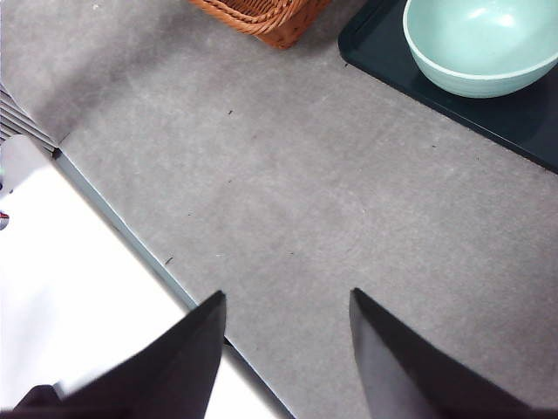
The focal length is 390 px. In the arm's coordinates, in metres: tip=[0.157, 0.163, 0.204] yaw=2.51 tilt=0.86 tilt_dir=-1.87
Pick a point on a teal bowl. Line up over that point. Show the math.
Teal bowl: at (479, 48)
Where the gripper would land: (373, 352)
Gap right in the image ≈ 0.110 m
Gap up in the image ≈ 0.241 m
Image right, in the arm's axes = (cos(yaw), sin(yaw)) = (cos(2.51), sin(2.51)) = (-0.807, 0.590)
Image up, in the arm's axes = (-sin(yaw), cos(yaw)) = (-0.590, -0.807)
Move = gap right × image right + gap up × image up = 0.110 × (-0.807, 0.590) + 0.241 × (-0.590, -0.807) = (-0.231, -0.130) m
Target = tip + move = (0.157, 0.163) + (-0.231, -0.130) = (-0.074, 0.033) m
Distance to move = √((-0.231)² + (-0.130)²) = 0.265 m
Lined up already (within 0.02 m)? 0.265 ≥ 0.02, so no
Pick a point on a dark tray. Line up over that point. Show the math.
Dark tray: at (520, 120)
Where the gripper would land: (373, 352)
Gap right in the image ≈ 0.125 m
Gap up in the image ≈ 0.166 m
Image right, in the arm's axes = (cos(yaw), sin(yaw)) = (cos(2.51), sin(2.51)) = (-0.807, 0.590)
Image up, in the arm's axes = (-sin(yaw), cos(yaw)) = (-0.590, -0.807)
Move = gap right × image right + gap up × image up = 0.125 × (-0.807, 0.590) + 0.166 × (-0.590, -0.807) = (-0.199, -0.060) m
Target = tip + move = (0.157, 0.163) + (-0.199, -0.060) = (-0.042, 0.103) m
Distance to move = √((-0.199)² + (-0.060)²) = 0.208 m
Lined up already (within 0.02 m)? 0.208 ≥ 0.02, so no
